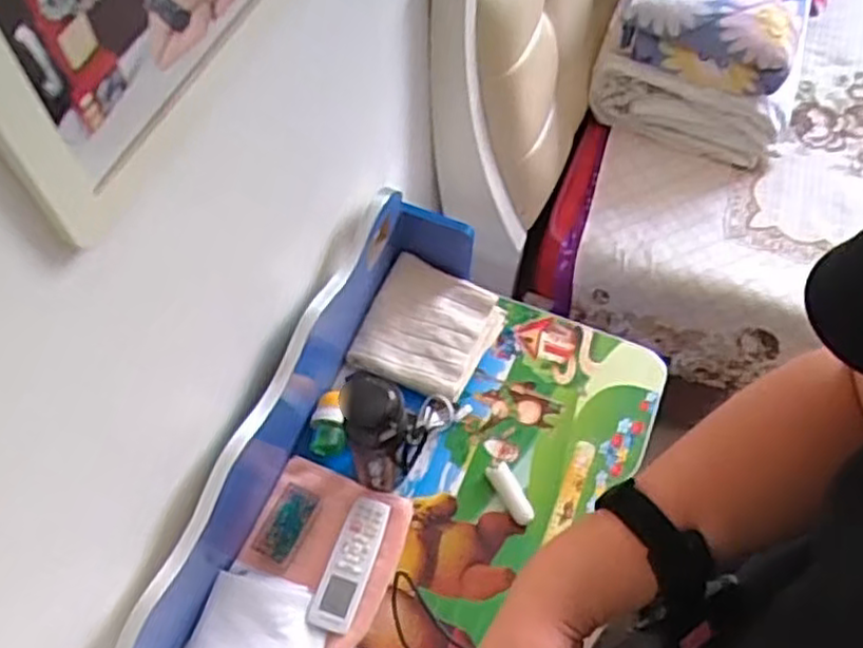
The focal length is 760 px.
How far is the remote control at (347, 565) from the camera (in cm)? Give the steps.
Edges: (376, 499), (324, 630)
Actual size across the line of sight ~ 16.9 cm
Apparent size = sqrt((376 - 324)**2 + (630 - 499)**2) = 141 px
Distance = focal length * actual size / apparent size = 760 * 16.9 / 141 = 91.1 cm
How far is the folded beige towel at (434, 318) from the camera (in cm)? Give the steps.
Edges: (372, 302), (483, 355)
Actual size across the line of sight ~ 17.5 cm
Apparent size = sqrt((483 - 372)**2 + (355 - 302)**2) = 123 px
Distance = focal length * actual size / apparent size = 760 * 17.5 / 123 = 108.1 cm
